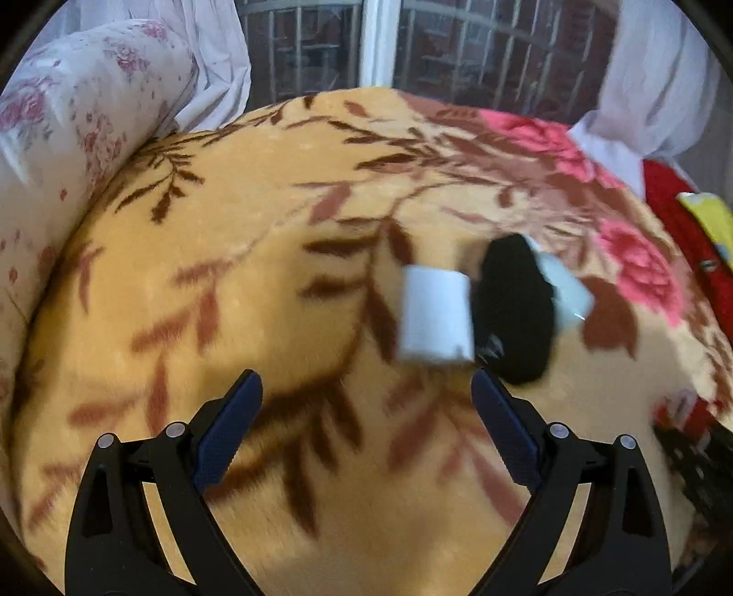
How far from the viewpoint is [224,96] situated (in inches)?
12.63

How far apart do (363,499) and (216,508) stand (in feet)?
0.224

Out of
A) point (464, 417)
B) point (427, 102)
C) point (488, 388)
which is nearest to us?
point (488, 388)

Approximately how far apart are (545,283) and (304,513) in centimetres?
16.6

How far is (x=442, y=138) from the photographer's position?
0.327 m

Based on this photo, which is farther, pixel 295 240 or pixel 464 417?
pixel 295 240

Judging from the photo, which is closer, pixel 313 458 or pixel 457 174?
pixel 313 458

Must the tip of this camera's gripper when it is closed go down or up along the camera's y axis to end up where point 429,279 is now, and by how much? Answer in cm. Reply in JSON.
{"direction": "up", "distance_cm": 4.5}

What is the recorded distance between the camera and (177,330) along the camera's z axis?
0.460 ft

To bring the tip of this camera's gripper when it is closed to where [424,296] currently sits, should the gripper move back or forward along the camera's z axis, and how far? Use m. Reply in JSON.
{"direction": "forward", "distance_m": 0.021}

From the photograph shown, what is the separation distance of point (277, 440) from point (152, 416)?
7.5cm

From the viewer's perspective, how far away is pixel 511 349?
0.407ft

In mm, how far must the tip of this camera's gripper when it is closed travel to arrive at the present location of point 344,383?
16

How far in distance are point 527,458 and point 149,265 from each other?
9.54 inches

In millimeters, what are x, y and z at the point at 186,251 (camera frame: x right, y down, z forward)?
(-132, -34, 173)

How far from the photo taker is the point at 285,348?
0.143 m

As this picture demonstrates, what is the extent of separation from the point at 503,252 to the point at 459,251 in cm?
6.6

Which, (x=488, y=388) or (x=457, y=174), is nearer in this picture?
(x=488, y=388)

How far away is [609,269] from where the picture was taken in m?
0.215

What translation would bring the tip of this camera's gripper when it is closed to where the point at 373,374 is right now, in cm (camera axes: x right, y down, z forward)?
(0.3, 0.5, 1.2)

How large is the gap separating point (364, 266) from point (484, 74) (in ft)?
1.933

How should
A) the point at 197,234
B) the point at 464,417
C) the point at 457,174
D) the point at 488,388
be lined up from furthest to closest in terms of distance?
the point at 457,174
the point at 197,234
the point at 464,417
the point at 488,388

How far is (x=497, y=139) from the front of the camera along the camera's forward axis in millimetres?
354

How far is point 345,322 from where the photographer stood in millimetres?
156

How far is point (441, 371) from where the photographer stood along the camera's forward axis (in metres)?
0.149

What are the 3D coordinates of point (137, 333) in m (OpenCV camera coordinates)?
(-0.147, 0.023, 0.134)

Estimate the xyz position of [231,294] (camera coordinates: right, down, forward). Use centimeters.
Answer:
(-8.3, -0.2, 15.7)
